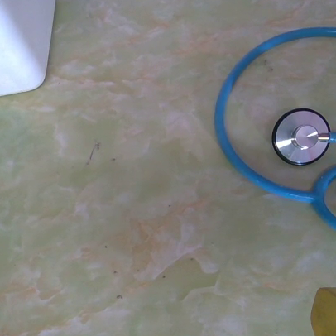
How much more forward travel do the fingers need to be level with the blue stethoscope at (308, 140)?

17.4 centimeters

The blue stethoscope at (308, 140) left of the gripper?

no

